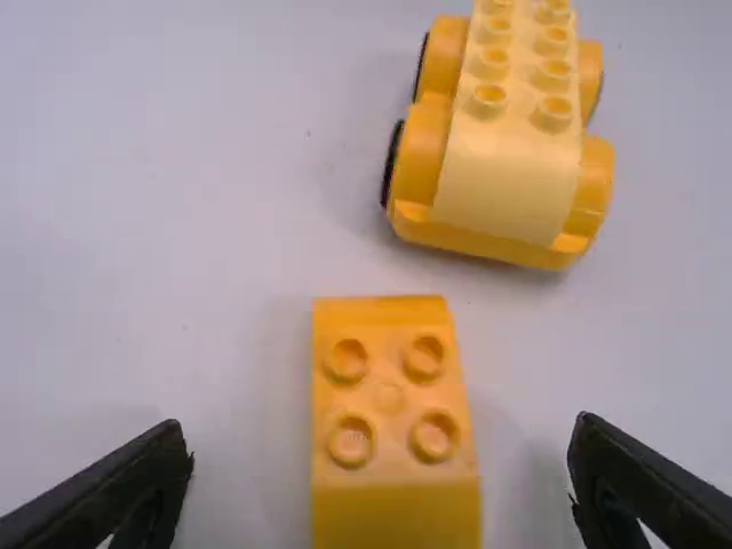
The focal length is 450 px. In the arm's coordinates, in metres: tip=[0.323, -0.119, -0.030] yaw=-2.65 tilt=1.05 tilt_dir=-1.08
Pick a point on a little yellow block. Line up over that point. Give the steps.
Little yellow block: at (395, 424)
Spot straight below the gripper: (378, 440)
Gap right in the picture ~ 0.004 m
Gap up in the picture ~ 0.000 m
Picture right, in the arm's axes = (cos(yaw), sin(yaw)) = (cos(-2.65), sin(-2.65)) = (-0.882, -0.472)
Picture up, in the arm's axes = (-sin(yaw), cos(yaw)) = (0.472, -0.882)
Move = gap right * picture right + gap up * picture up = 0.004 * (-0.882, -0.472) + 0.000 * (0.472, -0.882) = (-0.004, -0.002) m
New position = tip + move = (0.323, -0.119) + (-0.004, -0.002) = (0.319, -0.121) m
Distance to move = sqrt((-0.004)**2 + (-0.002)**2) = 0.004 m
Lined up before the move (within 0.02 m)? 0.004 < 0.02, so yes
